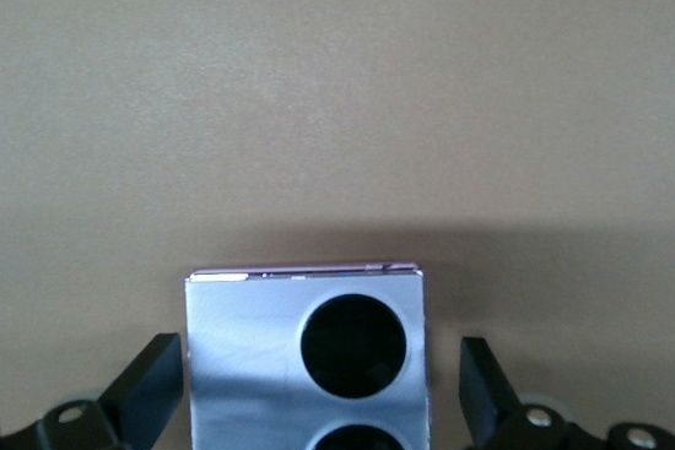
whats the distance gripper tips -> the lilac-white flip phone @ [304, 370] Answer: It's 3.0cm.
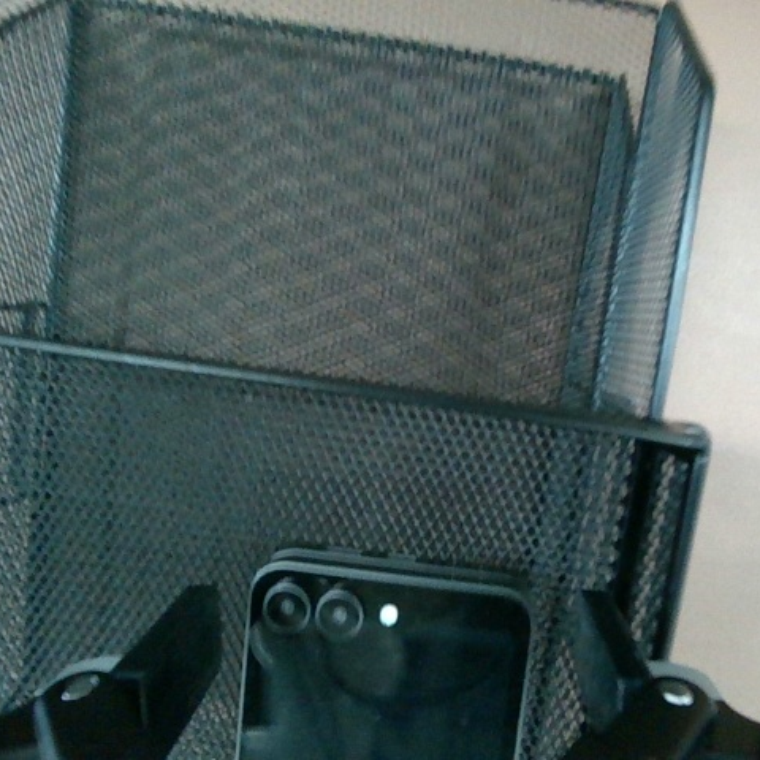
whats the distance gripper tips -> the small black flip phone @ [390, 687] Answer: It's 2.0cm.
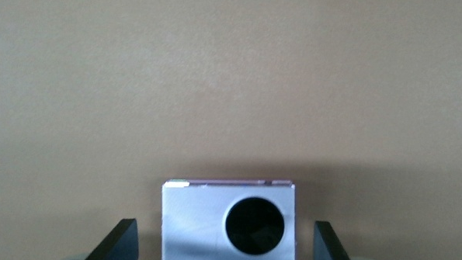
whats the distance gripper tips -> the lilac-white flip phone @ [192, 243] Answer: It's 2.1cm.
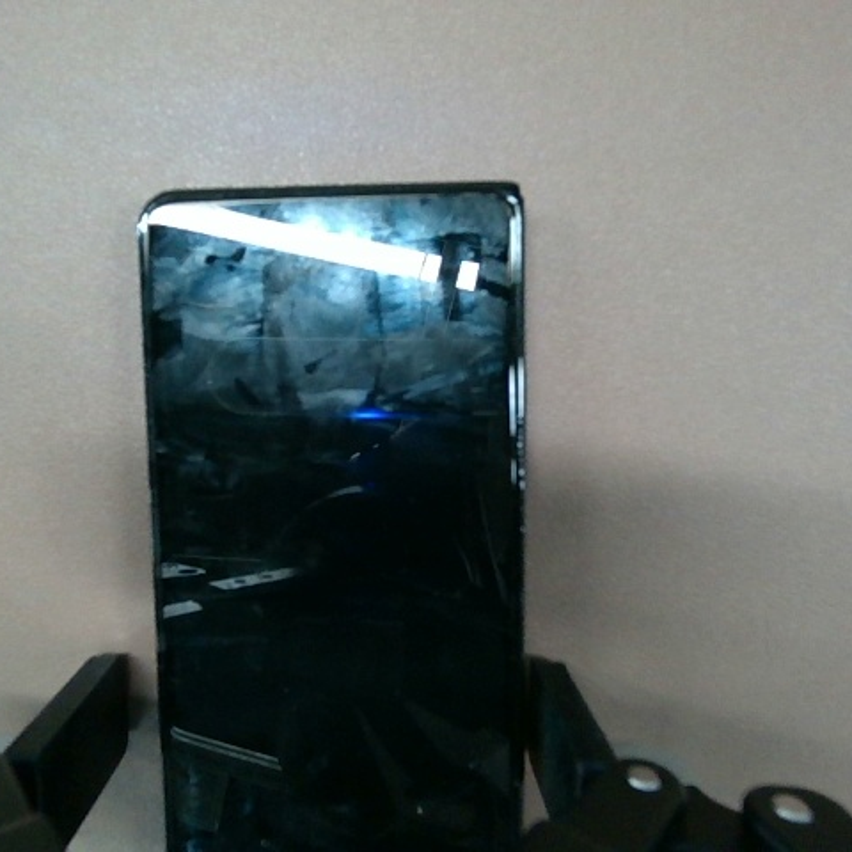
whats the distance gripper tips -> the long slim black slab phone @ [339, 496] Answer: It's 6.1cm.
